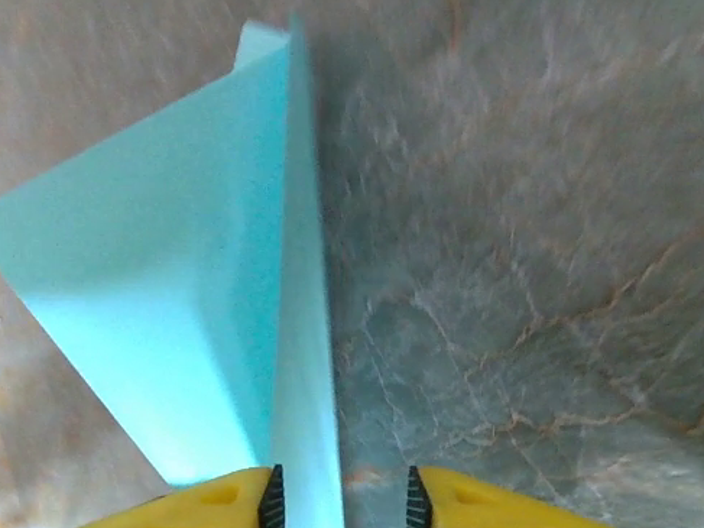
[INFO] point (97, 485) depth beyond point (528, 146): 247 mm.
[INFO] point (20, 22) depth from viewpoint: 276 mm.
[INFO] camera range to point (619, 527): 105 mm.
